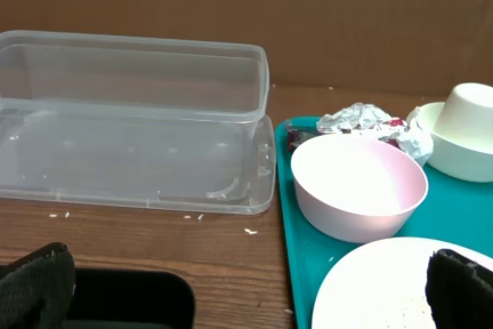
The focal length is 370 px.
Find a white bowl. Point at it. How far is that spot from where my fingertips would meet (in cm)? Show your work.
Where the fingertips would meet: pixel (248, 264), depth ~ 9.5 cm
White bowl: pixel (361, 183), depth ~ 37.2 cm
Ahead = object depth - fingertip depth = 37.2 - 9.5 = 27.7 cm
Right of the fingertips ~ 11.1 cm
Down from the fingertips ~ 1.7 cm
Straight-line distance = sqrt(ahead**2 + right**2 + down**2) = sqrt(27.7**2 + 11.1**2 + 1.7**2) = 29.9 cm
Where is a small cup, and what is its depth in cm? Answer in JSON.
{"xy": [473, 119], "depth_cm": 38.4}
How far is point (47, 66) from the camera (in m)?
0.448
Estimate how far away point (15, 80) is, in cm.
43.9
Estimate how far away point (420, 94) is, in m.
0.610
